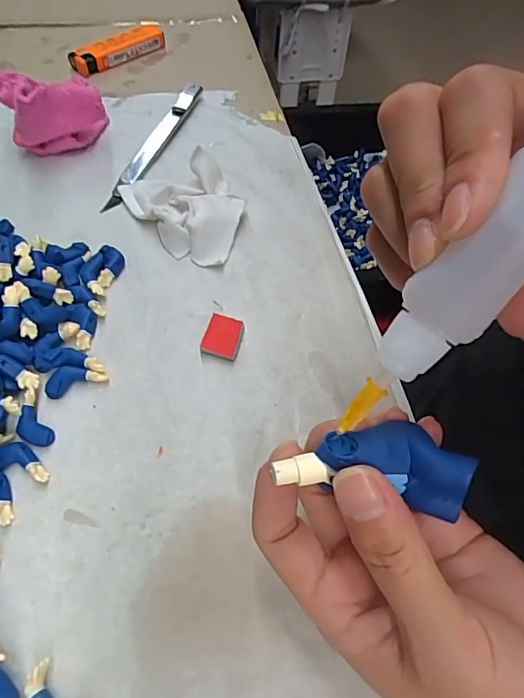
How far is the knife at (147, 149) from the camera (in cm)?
33.1
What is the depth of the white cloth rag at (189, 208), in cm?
29.1
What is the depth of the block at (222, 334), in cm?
24.9
